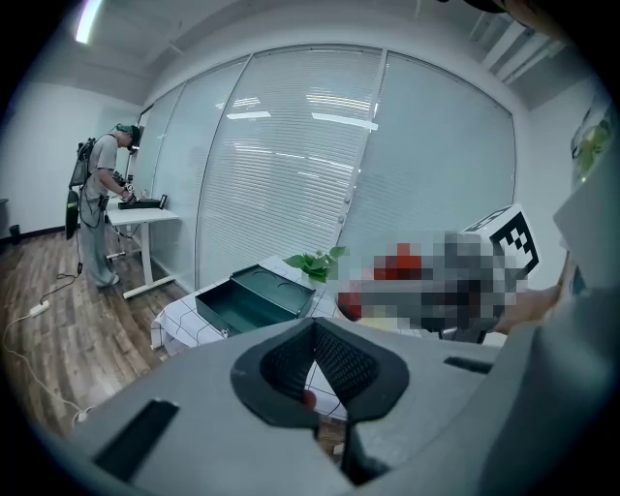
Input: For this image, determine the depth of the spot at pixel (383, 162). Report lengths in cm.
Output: 66.1
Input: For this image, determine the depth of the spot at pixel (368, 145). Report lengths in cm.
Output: 66.2
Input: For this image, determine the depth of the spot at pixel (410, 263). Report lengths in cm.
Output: 13.5
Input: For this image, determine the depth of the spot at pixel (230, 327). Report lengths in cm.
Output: 27.6
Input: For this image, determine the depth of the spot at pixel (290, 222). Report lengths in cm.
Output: 85.0
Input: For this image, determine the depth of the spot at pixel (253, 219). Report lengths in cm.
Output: 91.0
